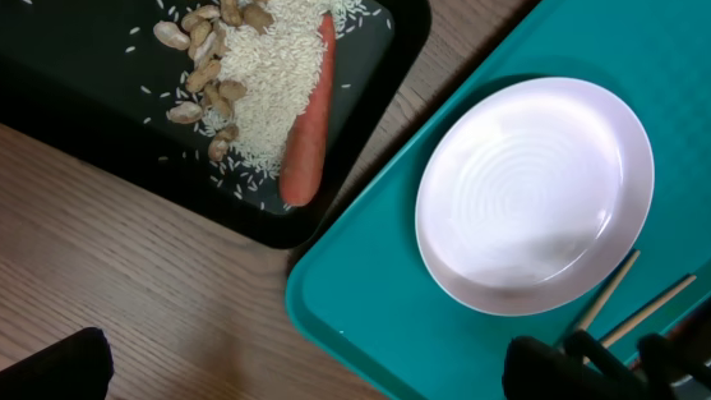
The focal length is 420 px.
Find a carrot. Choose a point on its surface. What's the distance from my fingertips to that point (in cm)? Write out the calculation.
Where the fingertips would meet: at (304, 351), depth ≈ 9.5 cm
Carrot: at (303, 162), depth ≈ 27.9 cm
Ahead = object depth − fingertip depth = 27.9 − 9.5 = 18.4 cm
Right of the fingertips ≈ -0.3 cm
Down from the fingertips ≈ -6.2 cm
Straight-line distance = √(ahead² + right² + down²) = √(18.4² + (-0.3)² + (-6.2)²) = 19.4 cm
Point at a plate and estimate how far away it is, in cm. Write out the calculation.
Pixel: (535, 191)
Opposite edges: (442, 288), (626, 104)
Size in the image = √((626 − 442)² + (288 − 104)²) = 260 px
True size ≈ 19.2 cm
Depth = focal length × true size ÷ size in the image = 420 × 19.2 ÷ 260 = 31.0 cm
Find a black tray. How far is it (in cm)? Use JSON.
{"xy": [28, 61], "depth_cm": 26.6}
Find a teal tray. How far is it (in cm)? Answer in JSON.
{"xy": [618, 31], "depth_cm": 29.6}
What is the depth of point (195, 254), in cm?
32.1
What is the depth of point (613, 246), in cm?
33.8
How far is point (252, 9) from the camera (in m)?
0.260
